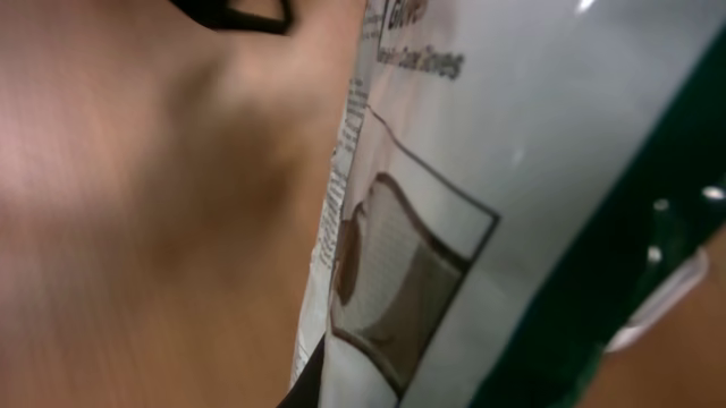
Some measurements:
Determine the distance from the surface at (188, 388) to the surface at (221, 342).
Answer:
approximately 4.2 centimeters
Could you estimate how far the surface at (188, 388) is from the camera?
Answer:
approximately 30.1 centimeters
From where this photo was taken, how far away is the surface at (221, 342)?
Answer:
approximately 31.1 centimeters
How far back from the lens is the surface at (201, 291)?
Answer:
approximately 31.9 centimeters
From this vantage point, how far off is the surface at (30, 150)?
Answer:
approximately 33.1 centimeters
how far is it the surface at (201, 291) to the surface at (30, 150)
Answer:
approximately 20.5 centimeters
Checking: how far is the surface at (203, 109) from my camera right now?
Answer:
approximately 35.8 centimeters
